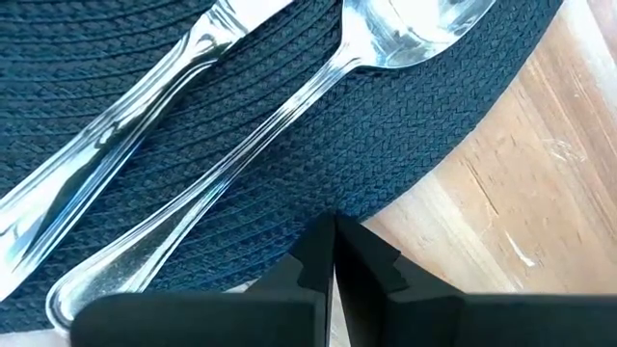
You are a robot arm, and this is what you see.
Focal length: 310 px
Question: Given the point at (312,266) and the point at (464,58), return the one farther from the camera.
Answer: the point at (464,58)

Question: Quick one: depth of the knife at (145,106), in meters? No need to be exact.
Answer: 0.09 metres

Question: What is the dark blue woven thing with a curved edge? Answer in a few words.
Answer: a placemat

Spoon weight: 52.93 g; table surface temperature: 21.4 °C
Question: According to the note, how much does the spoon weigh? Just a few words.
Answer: 52.93 g

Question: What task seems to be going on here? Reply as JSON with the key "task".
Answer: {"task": "setting or clearing cutlery on a placemat"}

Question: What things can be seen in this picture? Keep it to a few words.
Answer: spoon, another metal utensil, placemat, wooden table, black gripper

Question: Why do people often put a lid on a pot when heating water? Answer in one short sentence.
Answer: A lid keeps the heat in, so the water boils faster.

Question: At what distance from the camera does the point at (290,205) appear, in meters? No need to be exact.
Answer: 0.11 metres

